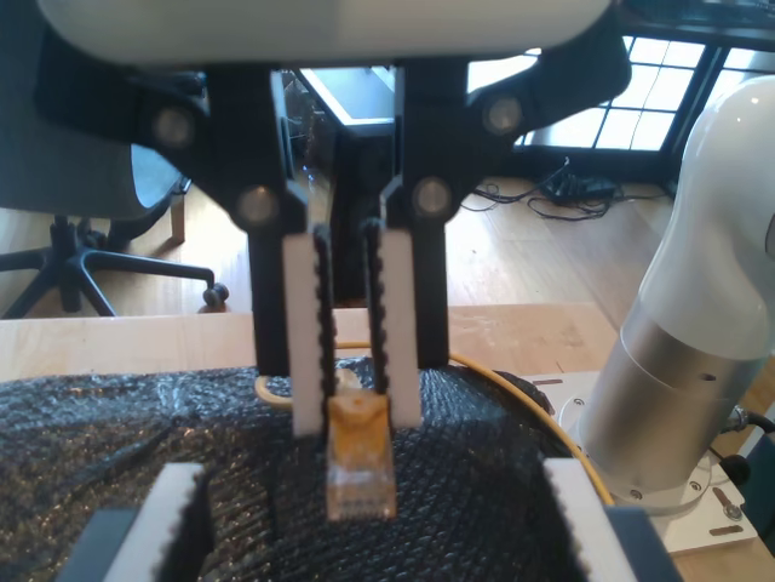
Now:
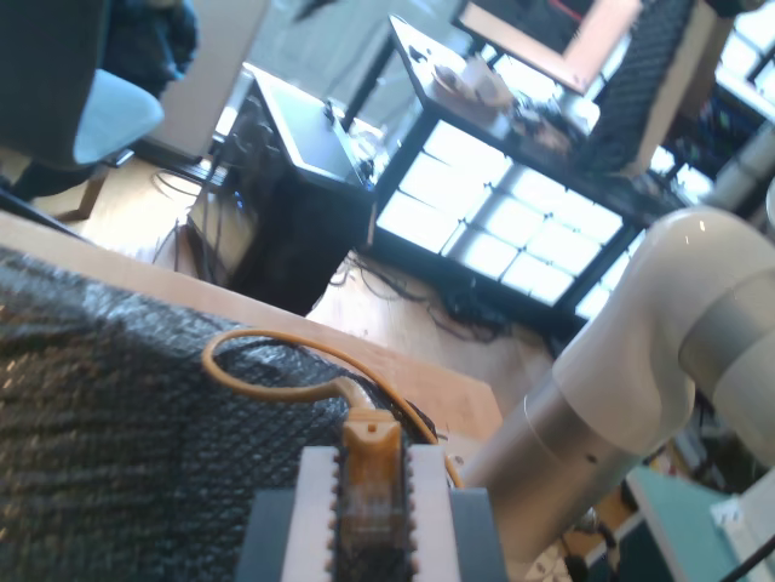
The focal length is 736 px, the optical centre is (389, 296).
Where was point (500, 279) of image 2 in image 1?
[595, 145]
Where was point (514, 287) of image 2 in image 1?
[612, 148]
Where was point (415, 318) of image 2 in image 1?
[519, 217]
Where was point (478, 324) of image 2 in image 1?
[586, 200]
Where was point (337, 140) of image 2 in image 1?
[378, 79]
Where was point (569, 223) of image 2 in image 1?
[651, 62]
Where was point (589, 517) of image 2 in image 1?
[734, 415]
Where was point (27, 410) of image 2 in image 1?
hidden
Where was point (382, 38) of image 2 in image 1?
out of view
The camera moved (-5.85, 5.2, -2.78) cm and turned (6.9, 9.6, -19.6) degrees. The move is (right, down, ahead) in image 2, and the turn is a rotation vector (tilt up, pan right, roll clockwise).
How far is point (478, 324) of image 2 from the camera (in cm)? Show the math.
Match in image 1: (586, 200)
Lens distortion: small
With the camera's turn undone = (586, 200) rotated by (-6.9, -9.6, 19.6) degrees = (465, 338)
Shift in y = 338 - 324 = 14 px
Pixels from centre = 338 - 296 = 42 px
Depth = (focal length * move down - pixels from centre * move ahead) / shift = (736 * 5.2 - 42 * (-2.78)) / 14 = (3827.2 - (-116.76)) / 14 = 3943.96 / 14 = 281.7 cm
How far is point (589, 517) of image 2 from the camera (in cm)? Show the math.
Match in image 1: (734, 415)
Lens distortion: small
With the camera's turn undone = (734, 415) rotated by (-6.9, -9.6, 19.6) degrees = (533, 585)
Shift in y = 585 - 517 = 68 px
Pixels from centre = 585 - 296 = 289 px
Depth = (focal length * move down - pixels from centre * move ahead) / shift = (736 * 5.2 - 289 * (-2.78)) / 68 = (3827.2 - (-803.42)) / 68 = 4630.62 / 68 = 68.1 cm
